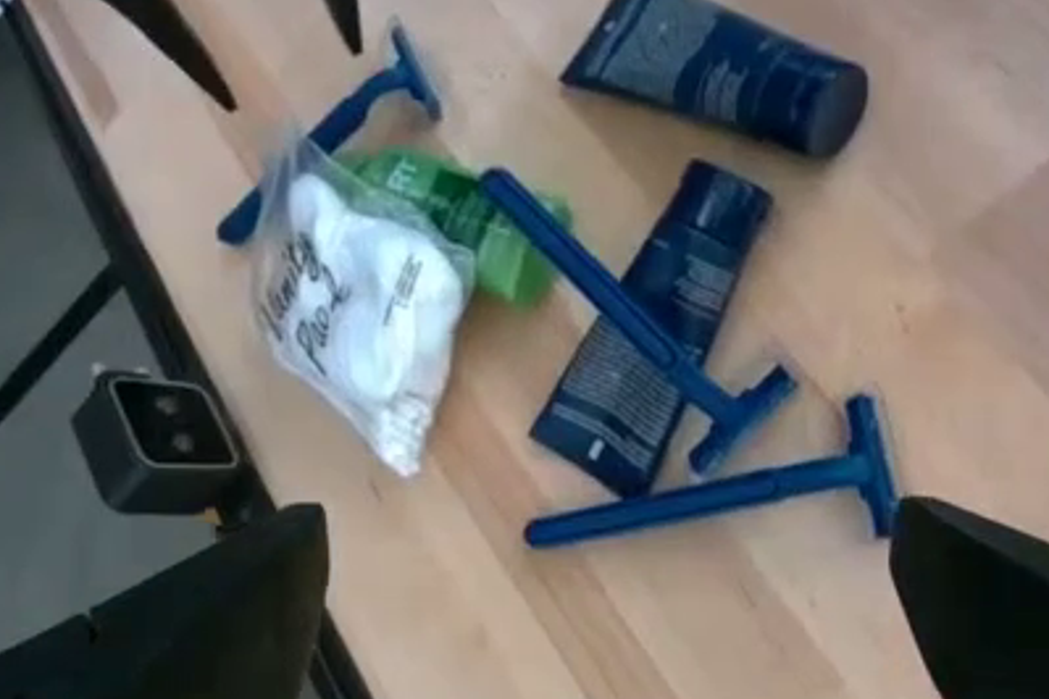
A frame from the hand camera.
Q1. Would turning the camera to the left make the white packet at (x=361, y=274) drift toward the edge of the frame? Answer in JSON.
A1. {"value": "no"}

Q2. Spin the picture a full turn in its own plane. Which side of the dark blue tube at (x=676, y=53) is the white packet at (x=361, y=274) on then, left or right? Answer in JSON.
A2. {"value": "left"}

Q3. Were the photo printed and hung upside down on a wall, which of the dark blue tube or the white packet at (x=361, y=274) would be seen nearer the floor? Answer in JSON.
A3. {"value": "the dark blue tube"}

